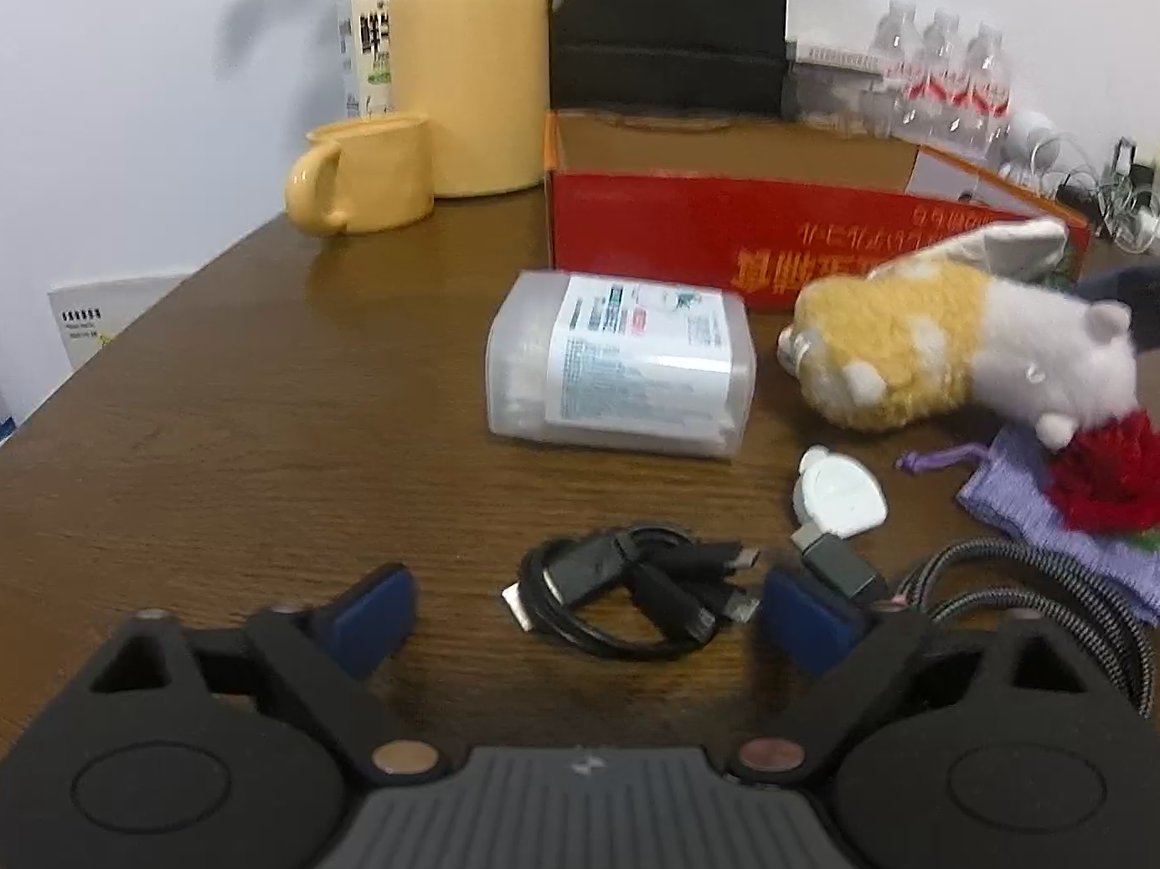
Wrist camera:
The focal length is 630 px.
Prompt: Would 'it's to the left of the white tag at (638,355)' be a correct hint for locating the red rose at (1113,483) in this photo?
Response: no

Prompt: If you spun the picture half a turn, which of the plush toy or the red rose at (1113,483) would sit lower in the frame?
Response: the plush toy

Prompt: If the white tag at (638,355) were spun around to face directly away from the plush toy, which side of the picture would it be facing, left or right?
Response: left

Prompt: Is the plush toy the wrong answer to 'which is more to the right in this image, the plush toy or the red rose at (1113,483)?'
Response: yes

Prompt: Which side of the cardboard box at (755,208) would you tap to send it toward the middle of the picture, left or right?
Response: right

